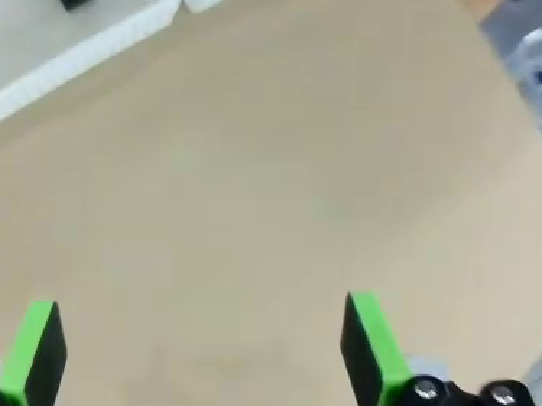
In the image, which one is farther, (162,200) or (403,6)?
(403,6)

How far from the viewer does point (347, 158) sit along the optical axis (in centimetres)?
49.1

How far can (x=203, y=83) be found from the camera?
465mm

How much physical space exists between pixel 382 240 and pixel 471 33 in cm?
25.8

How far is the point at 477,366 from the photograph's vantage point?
50.6 centimetres

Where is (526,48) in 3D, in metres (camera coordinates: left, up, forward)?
(-0.866, 0.488, 1.558)

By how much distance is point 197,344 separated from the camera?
44.1 centimetres

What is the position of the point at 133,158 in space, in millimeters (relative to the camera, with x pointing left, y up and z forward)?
(119, 38, 444)

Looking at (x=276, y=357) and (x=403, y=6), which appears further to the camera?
(x=403, y=6)

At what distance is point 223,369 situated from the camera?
1.459 ft

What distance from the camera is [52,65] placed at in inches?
14.51

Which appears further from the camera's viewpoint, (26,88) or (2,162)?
(2,162)

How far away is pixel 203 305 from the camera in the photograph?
446 mm

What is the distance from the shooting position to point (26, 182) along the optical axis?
0.419m

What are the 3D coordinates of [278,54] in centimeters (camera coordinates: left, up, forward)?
(-0.9, 14.0, 48.5)

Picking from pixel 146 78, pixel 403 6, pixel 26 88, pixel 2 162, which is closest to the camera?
pixel 26 88

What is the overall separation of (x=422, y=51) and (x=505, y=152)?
14.2 centimetres

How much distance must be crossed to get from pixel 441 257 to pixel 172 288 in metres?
0.262

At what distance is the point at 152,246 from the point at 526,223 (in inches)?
15.62

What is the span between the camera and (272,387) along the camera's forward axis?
1.487 feet

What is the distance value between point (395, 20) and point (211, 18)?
194 millimetres

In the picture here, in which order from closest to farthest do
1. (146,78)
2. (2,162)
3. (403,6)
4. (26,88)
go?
(26,88), (2,162), (146,78), (403,6)

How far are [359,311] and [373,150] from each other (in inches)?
15.17
